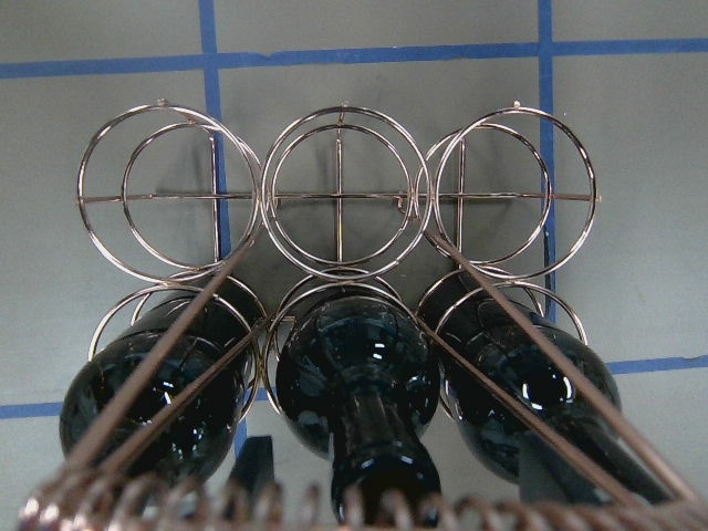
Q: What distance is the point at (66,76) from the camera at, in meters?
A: Around 0.35 meters.
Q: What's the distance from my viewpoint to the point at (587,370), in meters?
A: 0.21 meters.
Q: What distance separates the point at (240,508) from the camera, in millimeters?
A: Somewhere near 106 millimeters.
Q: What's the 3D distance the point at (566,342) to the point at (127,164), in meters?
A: Estimated: 0.30 meters.
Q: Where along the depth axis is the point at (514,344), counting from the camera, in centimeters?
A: Roughly 22 centimeters from the viewpoint.
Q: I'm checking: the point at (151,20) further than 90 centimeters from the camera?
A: no
